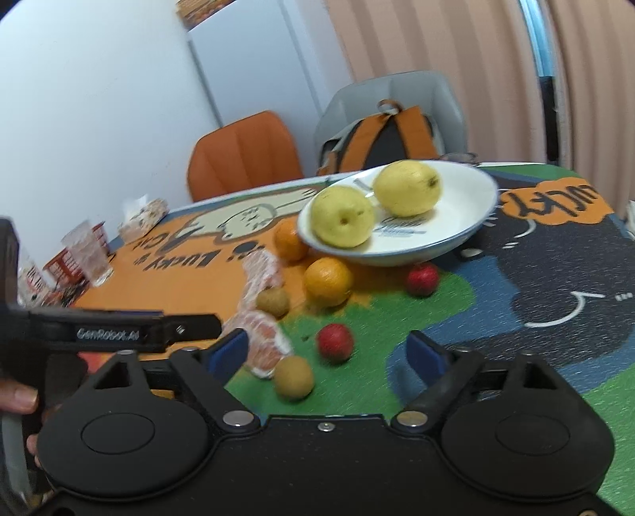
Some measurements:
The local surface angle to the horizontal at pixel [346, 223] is 68°.
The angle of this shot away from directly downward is 59°.
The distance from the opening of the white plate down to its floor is 3.4 cm.
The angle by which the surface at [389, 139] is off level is 35°.
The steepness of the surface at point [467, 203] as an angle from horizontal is 39°.
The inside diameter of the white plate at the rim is 19.0 cm.
